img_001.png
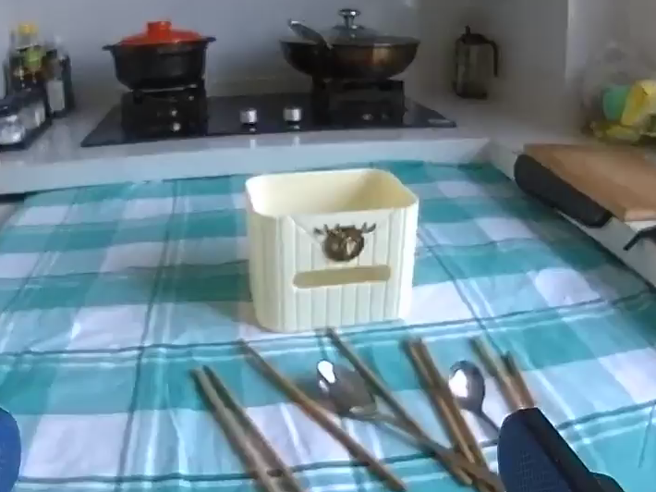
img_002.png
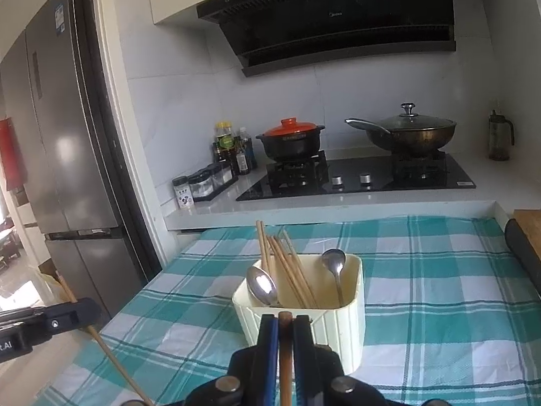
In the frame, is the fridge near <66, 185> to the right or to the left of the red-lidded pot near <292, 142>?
left
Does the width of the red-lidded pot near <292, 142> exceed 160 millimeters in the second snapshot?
yes
